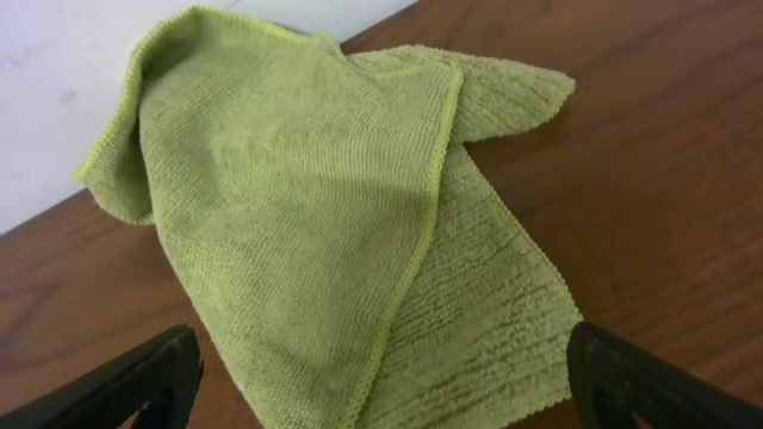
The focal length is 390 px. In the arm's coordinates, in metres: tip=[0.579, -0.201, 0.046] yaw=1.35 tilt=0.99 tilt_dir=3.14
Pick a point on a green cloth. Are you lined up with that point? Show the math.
Green cloth: at (377, 290)
Where the gripper would land if it went straight down: (421, 380)
Error right in the picture: about -0.016 m
Error up in the picture: about 0.034 m
Picture right, in the arm's axes = (cos(yaw), sin(yaw)) = (cos(1.35), sin(1.35)) = (0.219, 0.976)
Picture up, in the arm's axes = (-sin(yaw), cos(yaw)) = (-0.976, 0.219)
Move = error right * picture right + error up * picture up = -0.016 * (0.219, 0.976) + 0.034 * (-0.976, 0.219) = (-0.037, -0.008) m
Target = tip + move = (0.579, -0.201) + (-0.037, -0.008) = (0.542, -0.209) m
Length of the move = sqrt((-0.037)^2 + (-0.008)^2) = 0.038 m
Lined up (within 0.02 m)? 0.038 >= 0.02, so no
